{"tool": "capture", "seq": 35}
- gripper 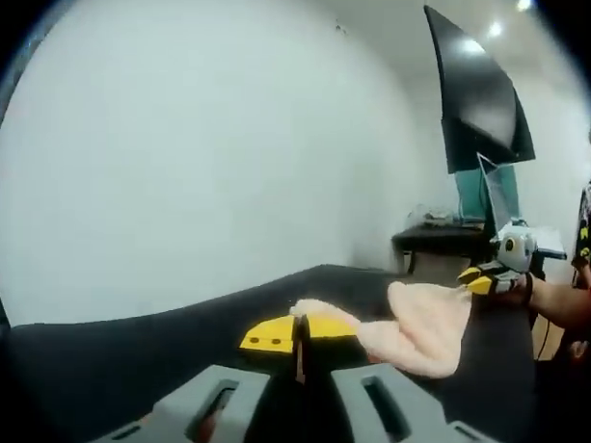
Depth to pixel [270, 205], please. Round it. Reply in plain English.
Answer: Depth: 63 centimetres.
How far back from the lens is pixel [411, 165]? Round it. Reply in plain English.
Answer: Its depth is about 137 centimetres.
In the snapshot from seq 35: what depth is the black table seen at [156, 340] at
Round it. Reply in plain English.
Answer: The black table seen at [156, 340] sits about 27 centimetres away.
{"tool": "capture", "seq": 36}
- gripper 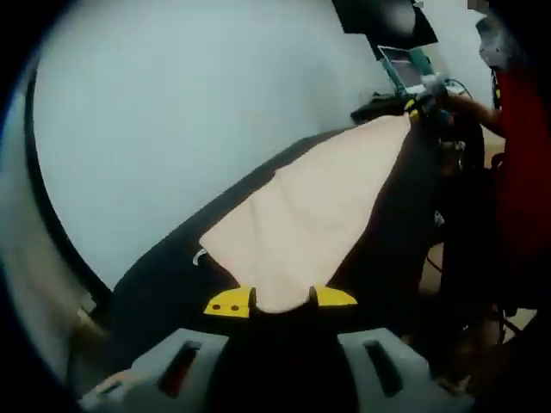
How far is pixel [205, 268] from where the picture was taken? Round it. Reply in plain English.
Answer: Maybe 29 centimetres.
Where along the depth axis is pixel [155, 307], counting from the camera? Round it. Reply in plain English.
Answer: It's 24 centimetres away.
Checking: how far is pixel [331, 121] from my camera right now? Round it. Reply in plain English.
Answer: Roughly 115 centimetres from the viewpoint.
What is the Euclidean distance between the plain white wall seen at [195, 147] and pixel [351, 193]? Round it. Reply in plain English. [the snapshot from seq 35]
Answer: Just about 66 centimetres.
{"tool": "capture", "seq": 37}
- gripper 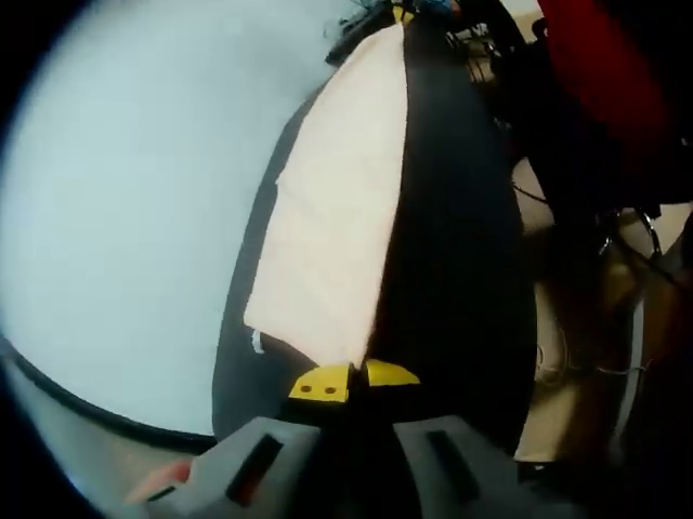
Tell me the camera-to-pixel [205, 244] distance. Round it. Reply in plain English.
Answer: Somewhere near 58 centimetres.
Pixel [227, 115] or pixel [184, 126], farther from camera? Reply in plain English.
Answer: Pixel [227, 115] is further.
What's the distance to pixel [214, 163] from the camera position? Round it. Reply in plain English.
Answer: I'd estimate 61 centimetres.
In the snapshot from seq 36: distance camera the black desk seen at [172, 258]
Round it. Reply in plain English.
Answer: Roughly 39 centimetres.
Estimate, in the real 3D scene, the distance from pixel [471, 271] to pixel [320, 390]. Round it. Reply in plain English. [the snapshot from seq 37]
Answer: Approximately 12 centimetres.
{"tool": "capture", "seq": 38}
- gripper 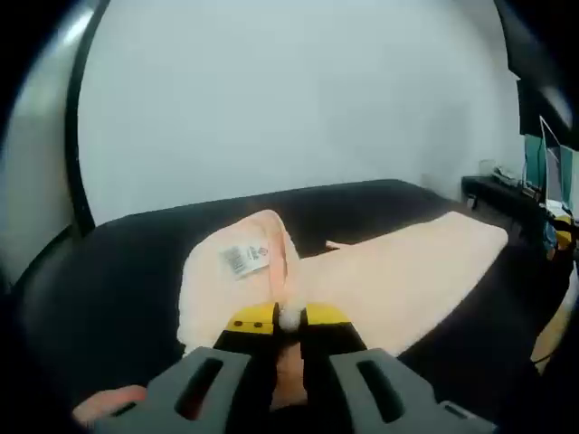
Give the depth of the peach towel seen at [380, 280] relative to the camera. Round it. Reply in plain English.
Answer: About 18 centimetres from the camera.
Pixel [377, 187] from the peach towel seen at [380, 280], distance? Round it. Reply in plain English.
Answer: The distance is about 45 centimetres.
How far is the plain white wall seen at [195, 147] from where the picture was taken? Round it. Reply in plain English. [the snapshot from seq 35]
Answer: 47 centimetres, roughly.
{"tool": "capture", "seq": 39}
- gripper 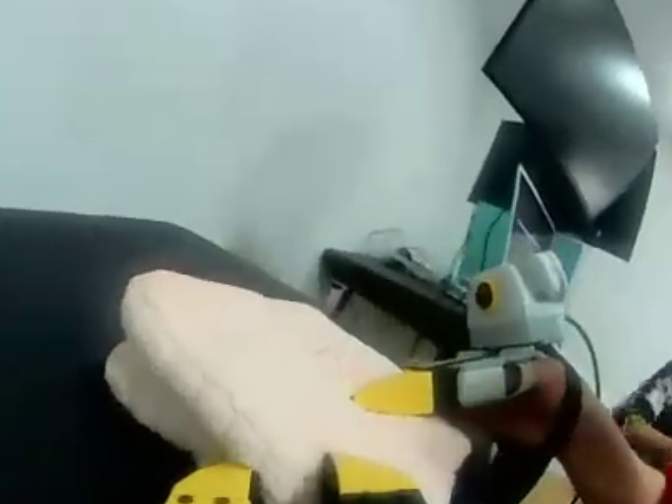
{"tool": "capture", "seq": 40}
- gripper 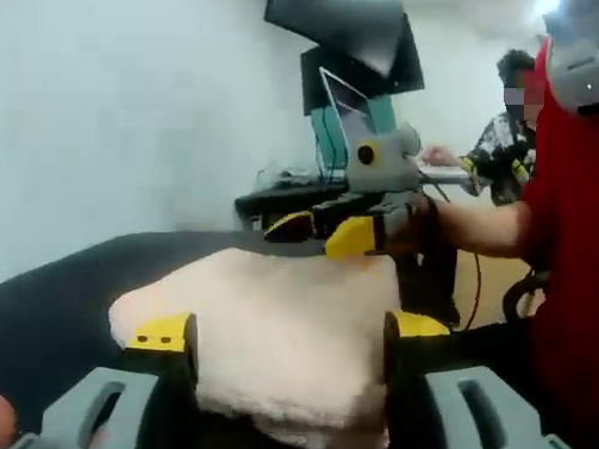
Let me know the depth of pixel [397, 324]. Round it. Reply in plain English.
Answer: Its depth is about 9 centimetres.
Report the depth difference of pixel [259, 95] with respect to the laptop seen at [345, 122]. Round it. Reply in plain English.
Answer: It's 85 centimetres deeper.
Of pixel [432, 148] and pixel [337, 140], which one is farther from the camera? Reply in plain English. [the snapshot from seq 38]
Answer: Pixel [432, 148], by depth.
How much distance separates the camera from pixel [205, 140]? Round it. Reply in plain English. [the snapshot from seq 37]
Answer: About 58 centimetres.
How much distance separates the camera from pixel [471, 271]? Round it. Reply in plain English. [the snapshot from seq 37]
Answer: That's 14 centimetres.
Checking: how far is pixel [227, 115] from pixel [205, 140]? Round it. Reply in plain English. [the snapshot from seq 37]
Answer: They're about 14 centimetres apart.
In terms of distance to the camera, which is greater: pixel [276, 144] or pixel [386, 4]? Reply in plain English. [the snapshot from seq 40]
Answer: The more distant is pixel [276, 144].
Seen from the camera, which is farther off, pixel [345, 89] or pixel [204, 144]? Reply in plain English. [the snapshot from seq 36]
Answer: Pixel [345, 89], I'd say.
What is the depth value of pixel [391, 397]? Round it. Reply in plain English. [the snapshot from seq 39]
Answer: The camera is 20 centimetres from pixel [391, 397].
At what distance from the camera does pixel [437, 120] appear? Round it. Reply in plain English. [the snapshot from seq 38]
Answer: Estimated at 63 centimetres.
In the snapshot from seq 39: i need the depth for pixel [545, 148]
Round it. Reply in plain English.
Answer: Depth: 50 centimetres.
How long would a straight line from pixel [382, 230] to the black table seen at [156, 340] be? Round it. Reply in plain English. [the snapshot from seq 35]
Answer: I'd say 109 centimetres.
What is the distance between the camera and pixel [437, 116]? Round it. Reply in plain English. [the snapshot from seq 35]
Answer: Looks like 141 centimetres.
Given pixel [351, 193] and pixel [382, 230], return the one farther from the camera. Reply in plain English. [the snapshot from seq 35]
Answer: Pixel [382, 230] is more distant.
